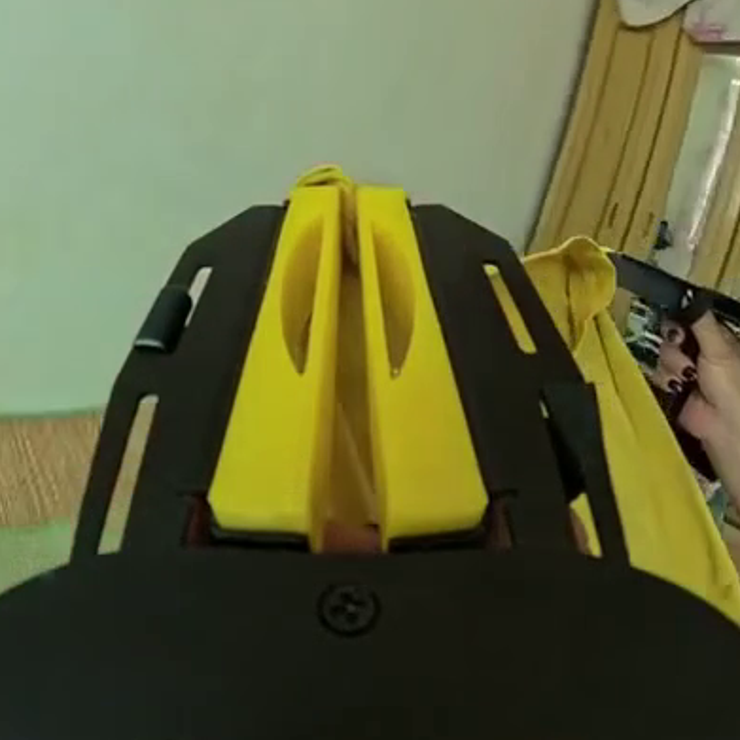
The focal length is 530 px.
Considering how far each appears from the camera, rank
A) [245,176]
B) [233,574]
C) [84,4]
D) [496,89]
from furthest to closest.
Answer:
1. [496,89]
2. [245,176]
3. [84,4]
4. [233,574]

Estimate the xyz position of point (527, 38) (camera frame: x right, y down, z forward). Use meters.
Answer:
(0.650, -1.270, 1.760)

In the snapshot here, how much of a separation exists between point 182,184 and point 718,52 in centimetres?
223.6

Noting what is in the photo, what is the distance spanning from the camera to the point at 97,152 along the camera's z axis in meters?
0.979

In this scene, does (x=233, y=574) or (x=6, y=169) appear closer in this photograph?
(x=233, y=574)

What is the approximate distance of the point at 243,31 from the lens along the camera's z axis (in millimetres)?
1036

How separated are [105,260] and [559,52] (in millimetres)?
2036

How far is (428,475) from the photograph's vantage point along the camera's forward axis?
73 mm

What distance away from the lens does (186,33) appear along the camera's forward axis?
95.6cm

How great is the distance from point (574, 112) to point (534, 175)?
38.1 cm

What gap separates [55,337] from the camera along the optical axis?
3.745 ft

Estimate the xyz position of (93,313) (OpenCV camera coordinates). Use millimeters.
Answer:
(-660, -105, 1174)

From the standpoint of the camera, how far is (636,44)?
1.897 meters

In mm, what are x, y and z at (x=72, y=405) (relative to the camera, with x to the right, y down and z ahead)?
(-753, 130, 1262)

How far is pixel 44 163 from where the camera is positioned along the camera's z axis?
91.8 centimetres

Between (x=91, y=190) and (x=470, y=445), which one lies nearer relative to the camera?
(x=470, y=445)

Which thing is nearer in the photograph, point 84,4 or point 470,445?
point 470,445

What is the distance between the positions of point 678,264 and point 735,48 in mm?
980

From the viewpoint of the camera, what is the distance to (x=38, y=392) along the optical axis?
1.182 metres

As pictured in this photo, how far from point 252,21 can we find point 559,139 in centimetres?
173.4

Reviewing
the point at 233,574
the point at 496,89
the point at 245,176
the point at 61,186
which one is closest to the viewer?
the point at 233,574

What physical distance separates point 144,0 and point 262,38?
31.4 centimetres

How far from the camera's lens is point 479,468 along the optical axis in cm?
7.4
